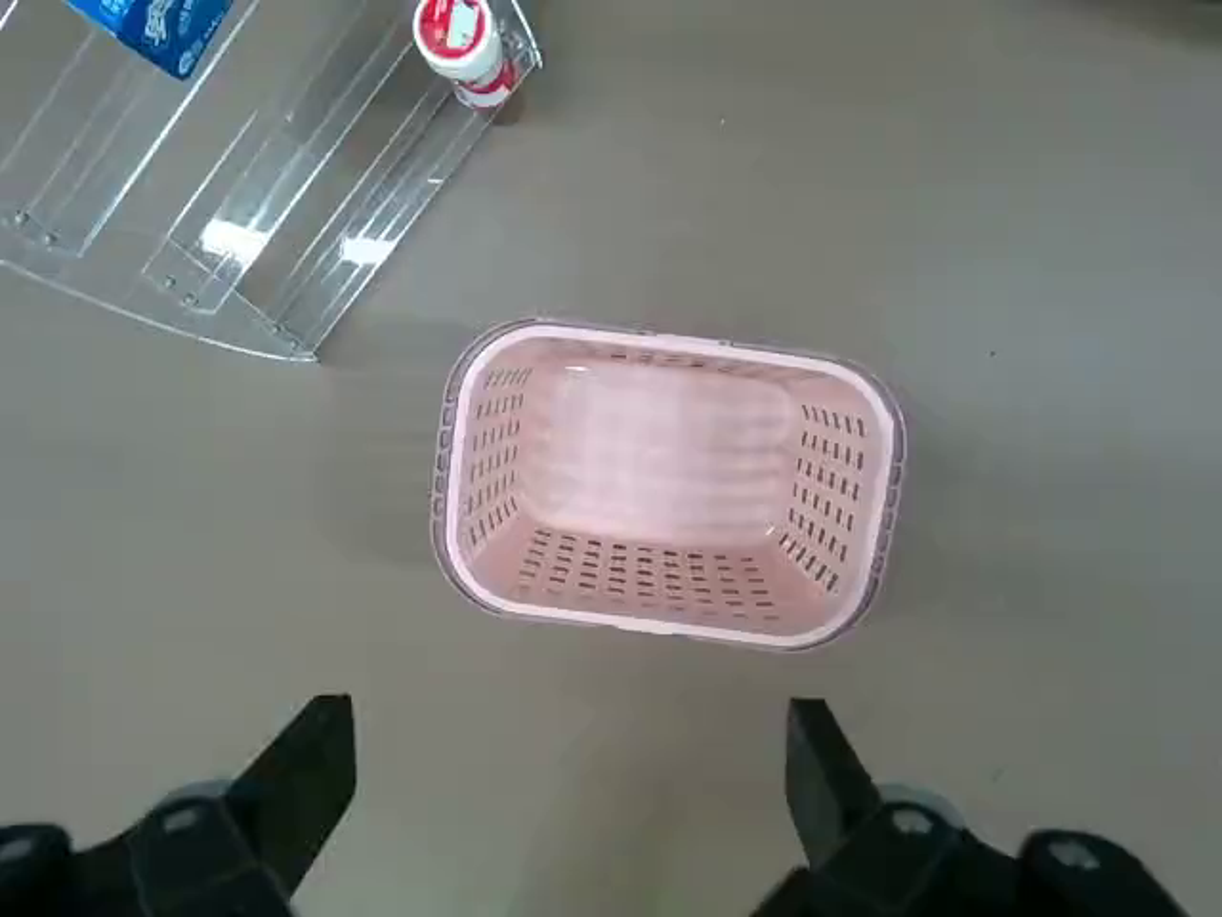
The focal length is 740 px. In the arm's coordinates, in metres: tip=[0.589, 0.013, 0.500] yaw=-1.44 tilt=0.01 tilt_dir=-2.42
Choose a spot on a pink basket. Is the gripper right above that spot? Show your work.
Pink basket: pixel (487, 461)
Going straight down, the gripper lands at: (611, 450)
Offset right in the image ≈ -0.089 m
Offset up in the image ≈ 0.004 m
Image right, in the arm's axes = (cos(yaw), sin(yaw)) = (cos(-1.44), sin(-1.44)) = (0.130, -0.991)
Image up, in the arm's axes = (-sin(yaw), cos(yaw)) = (0.991, 0.130)
Move = offset right * image right + offset up * image up = -0.089 * (0.130, -0.991) + 0.004 * (0.991, 0.130) = (-0.008, 0.089) m
Target = tip + move = (0.589, 0.013) + (-0.008, 0.089) = (0.581, 0.102) m
Length of the move = sqrt((-0.008)^2 + 0.089^2) = 0.089 m
Lined up (within 0.02 m)? 0.089 >= 0.02, so no
